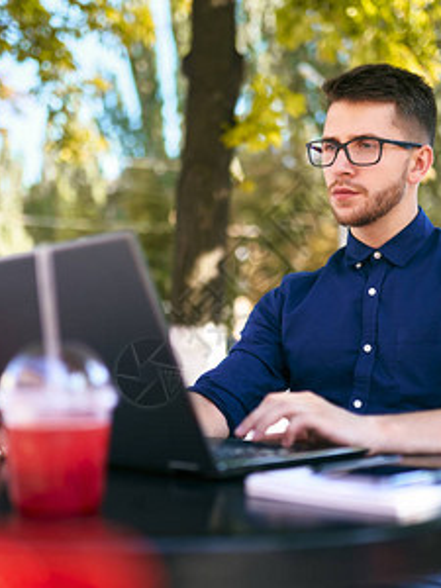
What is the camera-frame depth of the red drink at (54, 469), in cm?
115.7
